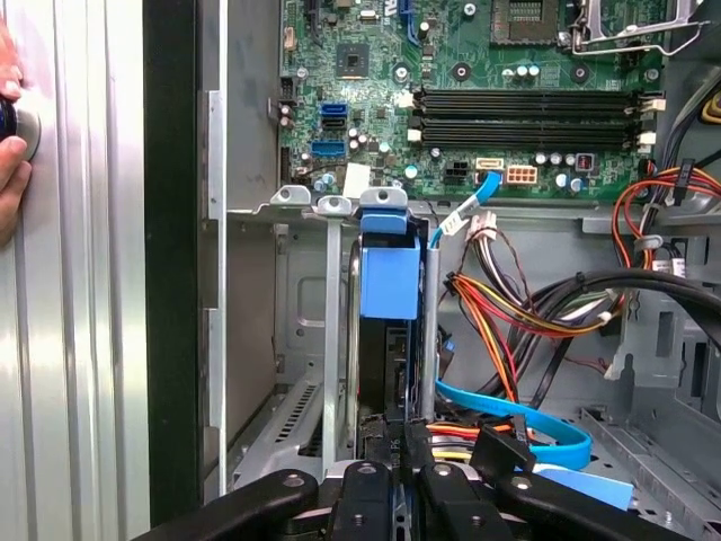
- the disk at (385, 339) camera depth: 172 mm.
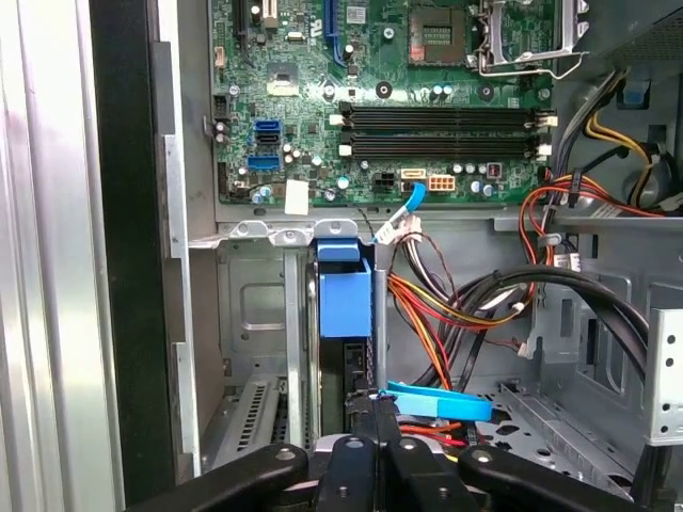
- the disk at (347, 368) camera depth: 180 mm.
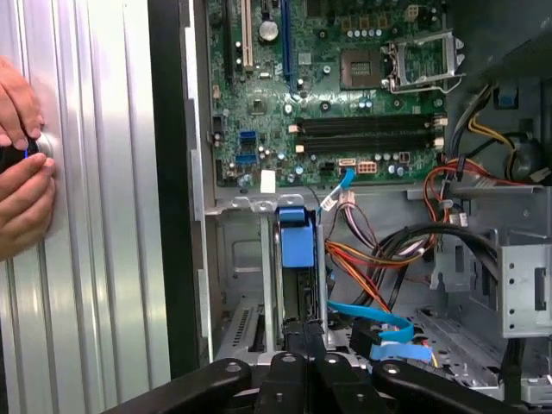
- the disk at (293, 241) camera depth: 225 mm.
